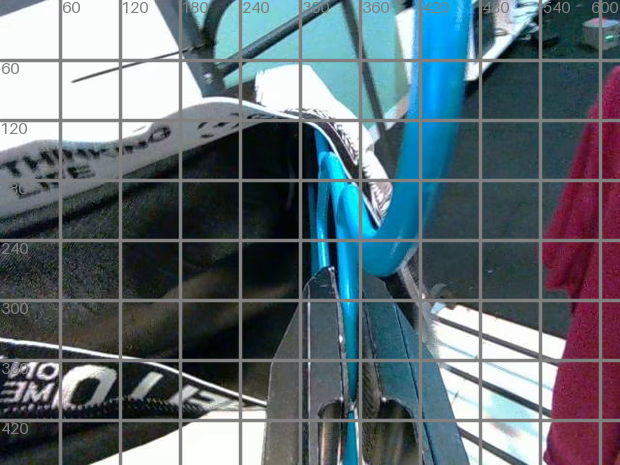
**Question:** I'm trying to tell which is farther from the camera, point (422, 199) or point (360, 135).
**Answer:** Point (360, 135)

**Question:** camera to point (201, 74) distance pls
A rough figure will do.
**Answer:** 417 millimeters

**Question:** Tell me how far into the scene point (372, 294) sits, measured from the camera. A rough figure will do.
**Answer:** 83 millimeters

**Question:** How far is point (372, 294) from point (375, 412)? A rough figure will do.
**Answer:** 24 millimeters

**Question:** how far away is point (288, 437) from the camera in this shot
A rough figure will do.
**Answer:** 61 millimeters

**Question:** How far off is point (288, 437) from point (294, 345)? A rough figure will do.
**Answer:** 17 millimeters

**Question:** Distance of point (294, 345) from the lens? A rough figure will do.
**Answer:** 75 millimeters

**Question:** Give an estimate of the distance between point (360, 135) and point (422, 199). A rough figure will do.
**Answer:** 83 millimeters

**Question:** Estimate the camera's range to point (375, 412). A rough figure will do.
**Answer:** 67 millimeters

